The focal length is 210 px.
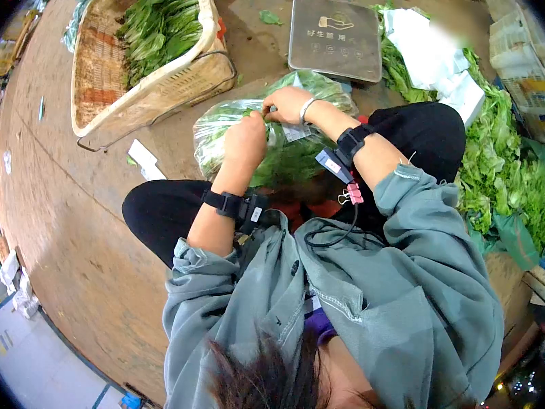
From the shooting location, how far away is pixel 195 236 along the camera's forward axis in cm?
30.5

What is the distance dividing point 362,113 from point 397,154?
0.44 m

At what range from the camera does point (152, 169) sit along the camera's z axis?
0.73m

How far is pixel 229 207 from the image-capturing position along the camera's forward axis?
0.32 meters

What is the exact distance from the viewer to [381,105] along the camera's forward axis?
0.61m

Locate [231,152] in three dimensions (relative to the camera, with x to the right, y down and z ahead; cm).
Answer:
(-6.6, -8.5, 32.7)

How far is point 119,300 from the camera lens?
3.249 feet

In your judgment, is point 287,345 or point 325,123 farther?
point 325,123

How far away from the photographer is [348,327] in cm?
15.2

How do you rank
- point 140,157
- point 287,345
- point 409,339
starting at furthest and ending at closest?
1. point 140,157
2. point 287,345
3. point 409,339

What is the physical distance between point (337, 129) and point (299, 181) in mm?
208

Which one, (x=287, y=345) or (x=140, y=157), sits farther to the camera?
(x=140, y=157)

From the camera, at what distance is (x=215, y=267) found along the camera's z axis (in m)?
0.29

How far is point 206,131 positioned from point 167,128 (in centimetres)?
35.2

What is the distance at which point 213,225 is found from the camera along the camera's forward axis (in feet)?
1.01

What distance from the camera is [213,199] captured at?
1.041ft

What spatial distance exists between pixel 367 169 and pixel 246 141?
19.1 cm

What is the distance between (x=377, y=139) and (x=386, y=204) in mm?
93

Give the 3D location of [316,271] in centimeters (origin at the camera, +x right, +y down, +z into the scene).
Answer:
(4.5, 6.9, 20.5)

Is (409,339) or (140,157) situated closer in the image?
(409,339)

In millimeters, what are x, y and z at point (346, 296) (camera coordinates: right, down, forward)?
(68, 85, 172)

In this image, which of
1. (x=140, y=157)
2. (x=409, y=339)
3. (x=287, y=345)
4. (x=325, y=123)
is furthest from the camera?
(x=140, y=157)

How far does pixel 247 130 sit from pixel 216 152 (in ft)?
0.45
